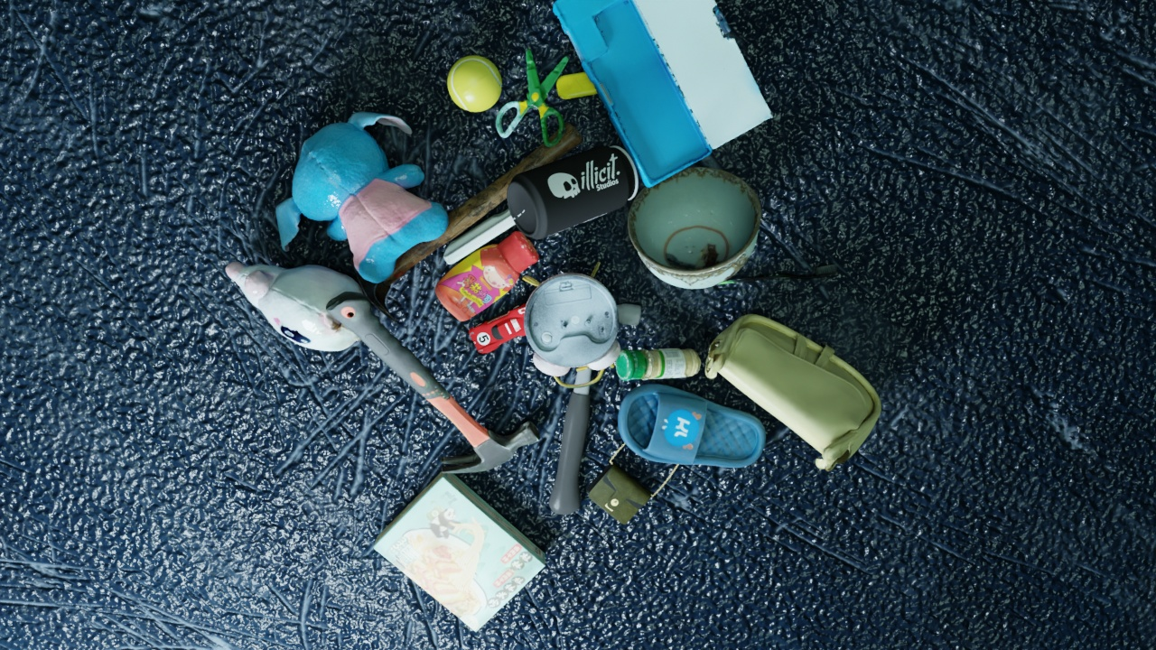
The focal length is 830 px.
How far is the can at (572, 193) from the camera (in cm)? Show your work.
Edges: (509, 213), (635, 165)
Physical span ~ 16.2 cm
Apparent span = sqrt((635 - 509)**2 + (213 - 165)**2) = 135 px
Distance = focal length * physical span / apparent span = 830 * 16.2 / 135 = 99.6 cm
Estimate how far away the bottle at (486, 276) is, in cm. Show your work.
Edges: (444, 307), (530, 242)
Physical span ~ 13.8 cm
Apparent span = sqrt((530 - 444)**2 + (307 - 242)**2) = 108 px
Distance = focal length * physical span / apparent span = 830 * 13.8 / 108 = 106.1 cm
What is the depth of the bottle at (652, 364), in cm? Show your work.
Edges: (614, 366), (700, 362)
Physical span ~ 11.2 cm
Apparent span = sqrt((700 - 614)**2 + (366 - 362)**2) = 86 px
Distance = focal length * physical span / apparent span = 830 * 11.2 / 86 = 108.1 cm
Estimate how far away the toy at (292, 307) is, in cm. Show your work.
Edges: (231, 280), (358, 285)
Physical span ~ 15.7 cm
Apparent span = sqrt((358 - 231)**2 + (285 - 280)**2) = 127 px
Distance = focal length * physical span / apparent span = 830 * 15.7 / 127 = 102.6 cm
